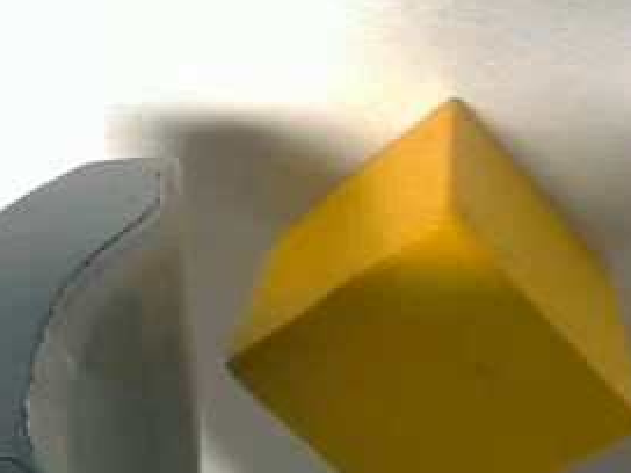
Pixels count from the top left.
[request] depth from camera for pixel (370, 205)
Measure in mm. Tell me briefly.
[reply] Around 137 mm.
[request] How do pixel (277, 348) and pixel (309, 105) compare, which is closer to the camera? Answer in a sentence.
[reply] The closer one is pixel (277, 348).
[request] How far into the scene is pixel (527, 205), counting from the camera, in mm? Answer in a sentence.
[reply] It's 144 mm away.
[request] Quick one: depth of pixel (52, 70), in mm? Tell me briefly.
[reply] About 154 mm.
